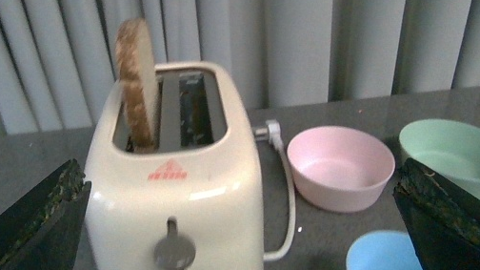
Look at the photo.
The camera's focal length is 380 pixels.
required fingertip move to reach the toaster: left 1.0 inches, down 4.5 inches, forward 3.2 inches
